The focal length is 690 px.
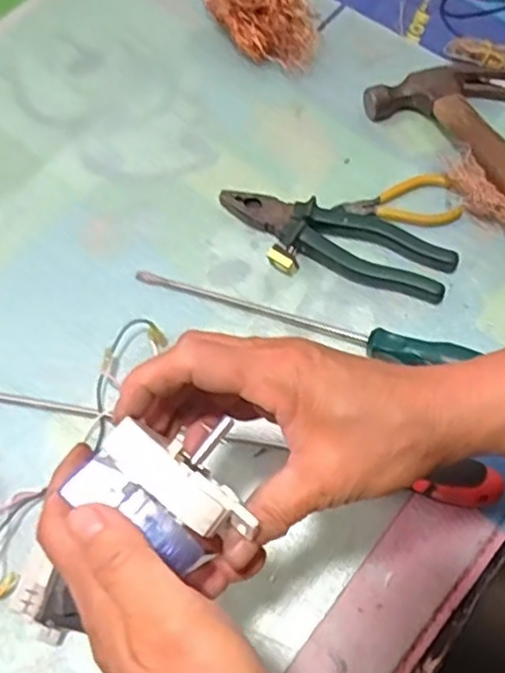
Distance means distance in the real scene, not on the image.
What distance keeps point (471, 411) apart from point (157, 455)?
13.2 cm

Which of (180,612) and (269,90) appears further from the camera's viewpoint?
(269,90)

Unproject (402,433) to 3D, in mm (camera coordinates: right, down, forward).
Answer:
(62, 40, 285)

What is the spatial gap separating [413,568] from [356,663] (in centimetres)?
7.1

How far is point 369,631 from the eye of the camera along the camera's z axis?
0.46m

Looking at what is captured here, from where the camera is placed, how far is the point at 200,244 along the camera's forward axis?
57.5cm

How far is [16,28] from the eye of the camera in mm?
677

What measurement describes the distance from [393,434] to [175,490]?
9.1 cm

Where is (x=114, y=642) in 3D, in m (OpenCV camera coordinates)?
(-0.046, 0.102, 0.235)

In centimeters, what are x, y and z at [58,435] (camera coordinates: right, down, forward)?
(-14.4, 7.3, 51.9)

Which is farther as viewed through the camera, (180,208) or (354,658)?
(180,208)

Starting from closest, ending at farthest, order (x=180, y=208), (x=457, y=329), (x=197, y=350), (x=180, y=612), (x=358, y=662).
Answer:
(x=180, y=612), (x=197, y=350), (x=358, y=662), (x=457, y=329), (x=180, y=208)

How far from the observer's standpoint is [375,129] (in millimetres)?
608

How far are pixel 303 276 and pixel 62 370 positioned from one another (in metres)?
0.20

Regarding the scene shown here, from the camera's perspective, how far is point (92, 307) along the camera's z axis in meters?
0.56

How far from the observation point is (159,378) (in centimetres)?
28.9

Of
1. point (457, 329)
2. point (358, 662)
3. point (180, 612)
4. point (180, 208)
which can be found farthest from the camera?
point (180, 208)

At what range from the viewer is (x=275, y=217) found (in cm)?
56.0

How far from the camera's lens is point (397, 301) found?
53.9cm

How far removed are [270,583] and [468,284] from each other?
269mm

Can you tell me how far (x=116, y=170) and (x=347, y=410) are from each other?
401mm

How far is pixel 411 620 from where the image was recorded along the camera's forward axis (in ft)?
1.50

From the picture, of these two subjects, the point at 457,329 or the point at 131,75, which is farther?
the point at 131,75
